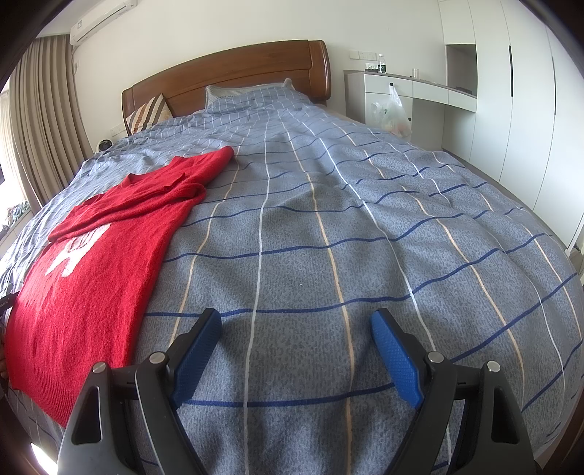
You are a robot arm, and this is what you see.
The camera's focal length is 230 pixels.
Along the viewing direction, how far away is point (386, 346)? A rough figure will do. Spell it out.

eighty-seven millimetres

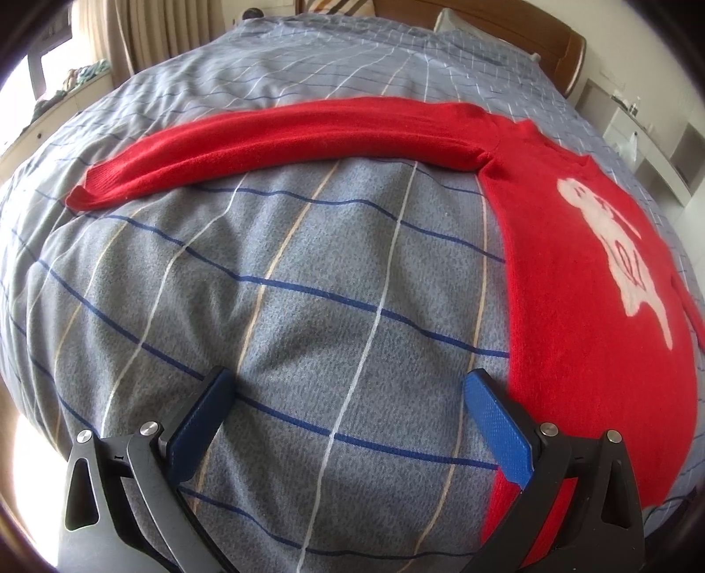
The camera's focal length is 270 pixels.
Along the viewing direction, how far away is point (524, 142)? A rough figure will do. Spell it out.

two hundred thirty-three millimetres

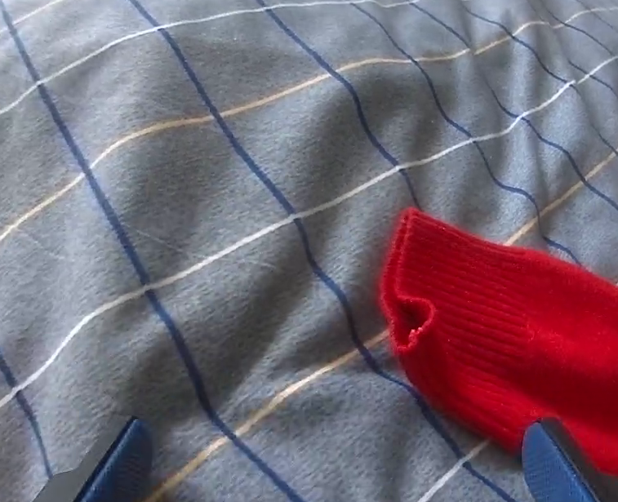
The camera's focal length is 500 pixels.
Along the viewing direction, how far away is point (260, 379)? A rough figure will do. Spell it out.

one hundred thirty-one millimetres

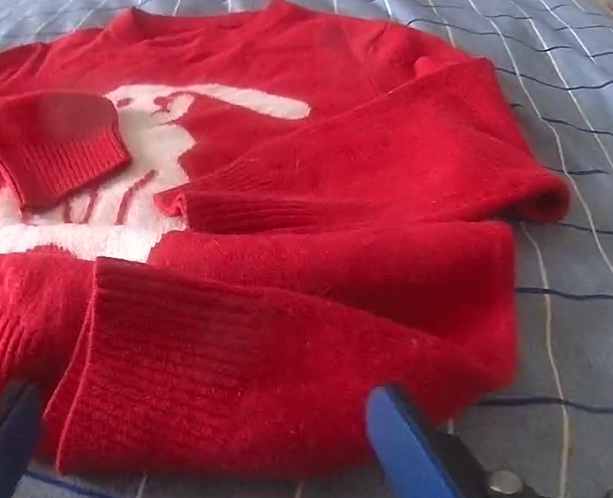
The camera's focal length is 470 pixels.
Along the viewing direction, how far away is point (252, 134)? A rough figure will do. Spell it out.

two hundred forty-four millimetres

